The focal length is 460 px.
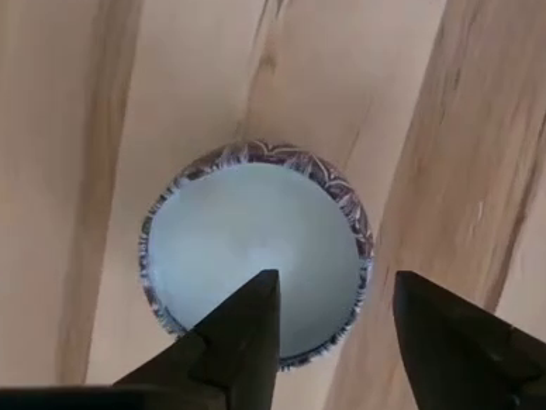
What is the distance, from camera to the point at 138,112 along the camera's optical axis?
152 mm

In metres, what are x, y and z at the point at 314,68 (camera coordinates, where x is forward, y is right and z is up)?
(0.140, 0.013, 0.042)

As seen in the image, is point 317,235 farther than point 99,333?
No

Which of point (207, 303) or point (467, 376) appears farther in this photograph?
point (207, 303)

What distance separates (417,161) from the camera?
0.14 metres

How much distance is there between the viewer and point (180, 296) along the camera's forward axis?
0.12 metres

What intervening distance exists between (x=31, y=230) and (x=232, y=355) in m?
0.13

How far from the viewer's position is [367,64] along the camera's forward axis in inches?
5.42

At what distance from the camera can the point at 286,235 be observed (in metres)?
0.12

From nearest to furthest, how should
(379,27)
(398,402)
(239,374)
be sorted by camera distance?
(239,374), (379,27), (398,402)

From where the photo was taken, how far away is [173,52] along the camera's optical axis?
5.75 inches

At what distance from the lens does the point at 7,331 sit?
179mm

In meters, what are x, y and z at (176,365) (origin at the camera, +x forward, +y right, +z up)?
(0.062, -0.013, -0.022)

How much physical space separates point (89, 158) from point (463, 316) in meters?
0.13

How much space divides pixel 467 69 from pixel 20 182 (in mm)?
154

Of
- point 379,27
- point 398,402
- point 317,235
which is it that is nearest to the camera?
point 317,235

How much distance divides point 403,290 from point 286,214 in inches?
1.37

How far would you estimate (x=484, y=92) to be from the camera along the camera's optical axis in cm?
13.4

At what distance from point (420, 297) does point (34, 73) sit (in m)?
0.14

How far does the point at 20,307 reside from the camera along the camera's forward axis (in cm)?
17.6

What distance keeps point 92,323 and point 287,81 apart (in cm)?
11.4

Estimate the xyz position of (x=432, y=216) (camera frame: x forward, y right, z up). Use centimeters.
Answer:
(14.4, 5.2, -0.4)

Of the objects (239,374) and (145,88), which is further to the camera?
(145,88)
